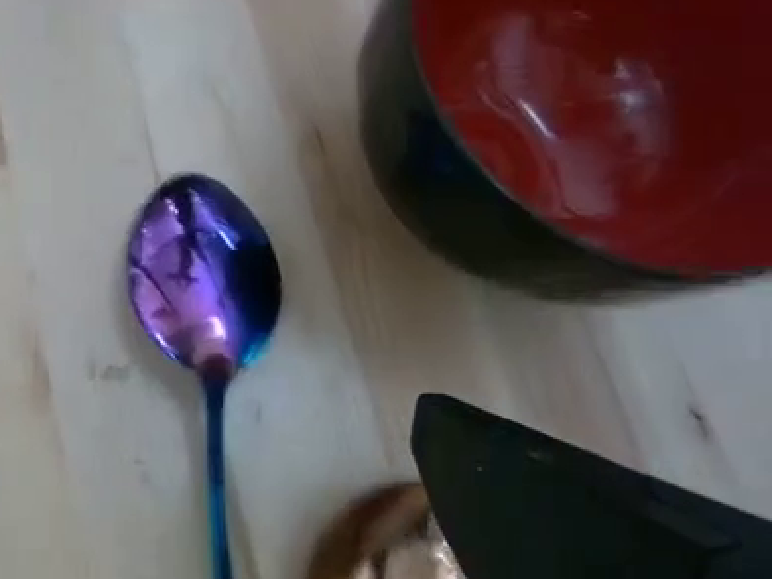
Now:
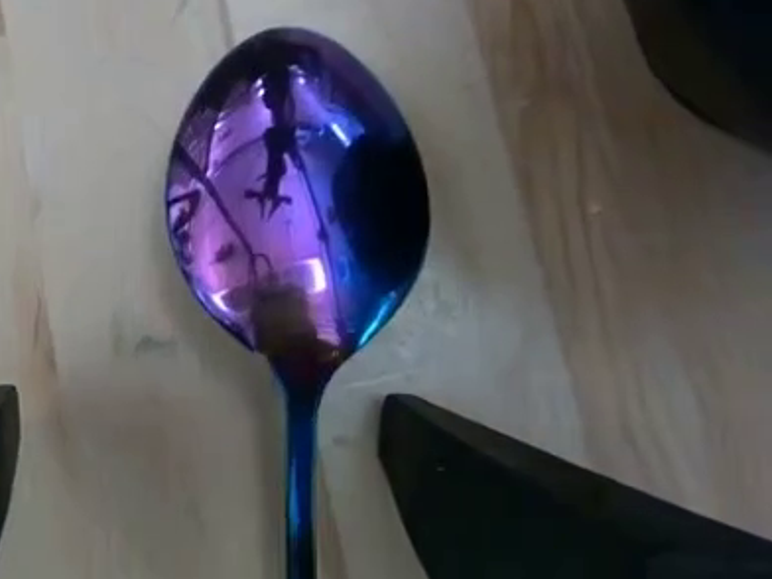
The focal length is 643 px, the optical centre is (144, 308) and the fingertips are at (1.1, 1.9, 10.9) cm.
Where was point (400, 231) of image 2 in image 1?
[265, 300]
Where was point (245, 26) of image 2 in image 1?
[166, 171]
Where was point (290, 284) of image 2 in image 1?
[202, 330]
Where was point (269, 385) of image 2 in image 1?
[195, 392]
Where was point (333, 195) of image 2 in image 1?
[224, 278]
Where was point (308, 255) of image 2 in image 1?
[211, 314]
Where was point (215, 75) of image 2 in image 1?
[151, 202]
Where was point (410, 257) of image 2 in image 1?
[270, 315]
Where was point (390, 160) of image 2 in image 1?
[257, 258]
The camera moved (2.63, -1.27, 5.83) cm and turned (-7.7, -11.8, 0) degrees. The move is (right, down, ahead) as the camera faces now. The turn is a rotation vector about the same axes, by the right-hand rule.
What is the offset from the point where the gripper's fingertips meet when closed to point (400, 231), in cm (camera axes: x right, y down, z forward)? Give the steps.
Same point in image 1: (265, 300)
Lens distortion: small
With the camera's turn undone = (265, 300) rotated by (7.7, 11.8, 0) degrees = (412, 209)
Parallax in y = 209 - 231 = -22 px
Pixels from centre = 209 - 308 = -99 px
Depth = (focal length * move down - pixels from centre * move ahead) / parallax = (643 * (-1.27) - (-99) * 5.83) / (-22) = (-816.61 - (-577.17)) / (-22) = -239.44 / (-22) = 10.9 cm
Right of the camera = (x - centre x) * depth / focal length = (400 - 144) * 10.9 / 643 = 4.3 cm
Down from the camera = (y - centre y) * depth / focal length = (231 - 308) * 10.9 / 643 = -1.3 cm
Offset = (right, down, depth) - fingertips = (4.3, -1.3, 10.9) - (1.1, 1.9, 10.9) = (3.2, -3.2, 0.0) cm
Between the fingers? no
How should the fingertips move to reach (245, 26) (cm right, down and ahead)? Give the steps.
Same point in image 1: (166, 171)
Lens distortion: small
With the camera's turn undone = (166, 171) rotated by (7.7, 11.8, 0) degrees = (305, 72)
Parallax in x = 305 - 245 = 60 px
Pixels from centre = 305 - 144 = 161 px
Depth = (focal length * move right - pixels from centre * move ahead) / parallax = (643 * 2.63 - 161 * 5.83) / 60 = (1691.09 - 938.63) / 60 = 752.46 / 60 = 12.5 cm
Right of the camera = (x - centre x) * depth / focal length = (245 - 144) * 12.5 / 643 = 2.0 cm
Down from the camera = (y - centre y) * depth / focal length = (26 - 308) * 12.5 / 643 = -5.5 cm
Offset = (right, down, depth) - fingertips = (2.0, -5.5, 12.5) - (1.1, 1.9, 10.9) = (0.9, -7.4, 1.6) cm
Between the fingers? no
